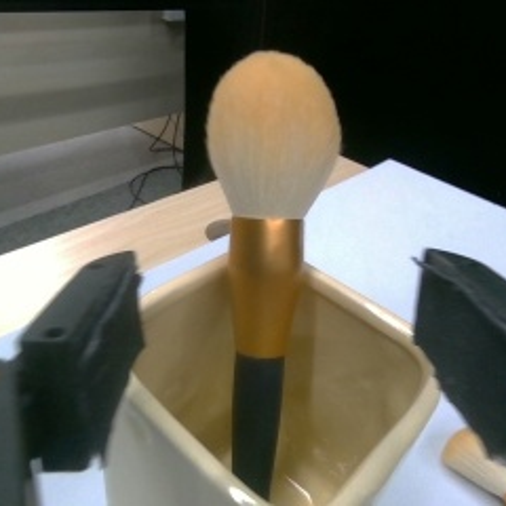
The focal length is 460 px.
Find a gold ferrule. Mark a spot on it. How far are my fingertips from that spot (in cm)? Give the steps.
Where the fingertips would meet: pixel (273, 283), depth: about 11.4 cm
Gold ferrule: pixel (266, 239), depth: about 13.8 cm
Forward = object depth - fingertip depth = 13.8 - 11.4 = 2.4 cm
Right of the fingertips: about 0.0 cm
Down from the fingertips: about -1.2 cm
Distance = sqrt(forward^2 + right^2 + down^2) = sqrt(2.4^2 + 0.0^2 + (-1.2)^2) = 2.7 cm
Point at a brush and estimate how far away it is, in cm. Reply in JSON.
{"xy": [273, 121], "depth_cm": 13.0}
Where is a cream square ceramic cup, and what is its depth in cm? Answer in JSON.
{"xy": [359, 384], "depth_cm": 16.1}
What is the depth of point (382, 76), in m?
0.874
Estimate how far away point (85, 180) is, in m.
1.692
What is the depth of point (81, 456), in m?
0.072
